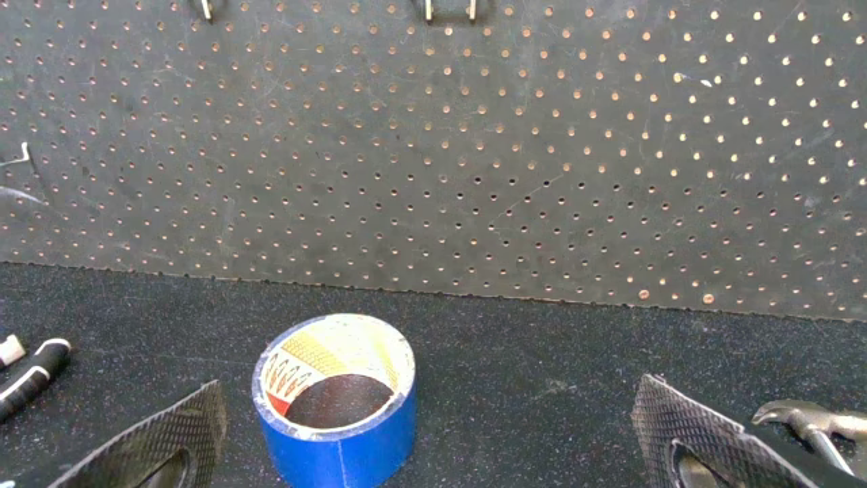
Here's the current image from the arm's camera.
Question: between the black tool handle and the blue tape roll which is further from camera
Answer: the black tool handle

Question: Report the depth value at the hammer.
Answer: 25.6 centimeters

